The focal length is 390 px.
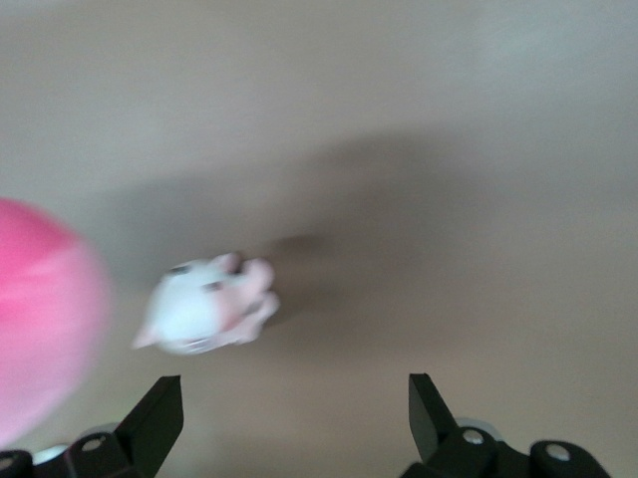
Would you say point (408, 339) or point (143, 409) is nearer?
point (143, 409)

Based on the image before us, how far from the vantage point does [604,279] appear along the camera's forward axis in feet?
1.473

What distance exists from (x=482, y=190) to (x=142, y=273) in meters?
0.541

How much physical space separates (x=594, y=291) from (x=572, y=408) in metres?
0.176

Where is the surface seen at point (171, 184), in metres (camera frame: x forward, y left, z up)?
(0.570, 0.222, 0.083)

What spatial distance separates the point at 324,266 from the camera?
546 millimetres

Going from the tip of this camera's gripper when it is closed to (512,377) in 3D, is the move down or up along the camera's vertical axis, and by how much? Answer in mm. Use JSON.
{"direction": "down", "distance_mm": 128}

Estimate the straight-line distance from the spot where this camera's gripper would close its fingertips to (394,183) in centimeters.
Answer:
35.6

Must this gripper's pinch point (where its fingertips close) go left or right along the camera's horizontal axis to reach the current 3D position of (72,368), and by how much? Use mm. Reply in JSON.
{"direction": "left", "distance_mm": 152}

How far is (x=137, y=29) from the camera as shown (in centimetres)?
50.4

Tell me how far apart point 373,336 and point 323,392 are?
5.69 inches

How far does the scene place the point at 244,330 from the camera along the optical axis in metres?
0.461

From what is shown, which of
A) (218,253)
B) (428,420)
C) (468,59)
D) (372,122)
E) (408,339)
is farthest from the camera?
(218,253)

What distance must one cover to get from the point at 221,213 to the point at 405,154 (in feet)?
0.895

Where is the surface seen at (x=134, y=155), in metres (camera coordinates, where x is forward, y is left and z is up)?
(0.572, 0.279, 0.127)

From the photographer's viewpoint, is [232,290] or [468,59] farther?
[232,290]

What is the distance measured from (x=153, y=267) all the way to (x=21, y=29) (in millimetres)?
390

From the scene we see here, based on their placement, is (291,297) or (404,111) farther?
(291,297)

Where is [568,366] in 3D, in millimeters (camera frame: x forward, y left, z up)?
(496, -321, -164)

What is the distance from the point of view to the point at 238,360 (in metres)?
0.653

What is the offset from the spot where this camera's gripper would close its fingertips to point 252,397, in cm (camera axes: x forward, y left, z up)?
(50.9, 11.0, -21.6)

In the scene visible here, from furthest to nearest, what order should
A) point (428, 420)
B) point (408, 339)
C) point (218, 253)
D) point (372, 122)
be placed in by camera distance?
point (218, 253)
point (408, 339)
point (372, 122)
point (428, 420)

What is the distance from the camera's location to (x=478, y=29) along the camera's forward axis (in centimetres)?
40.1

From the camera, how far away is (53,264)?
0.811 feet

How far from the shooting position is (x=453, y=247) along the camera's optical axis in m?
0.486

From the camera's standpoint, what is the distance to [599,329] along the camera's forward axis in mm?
470

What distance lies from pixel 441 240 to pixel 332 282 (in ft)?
0.528
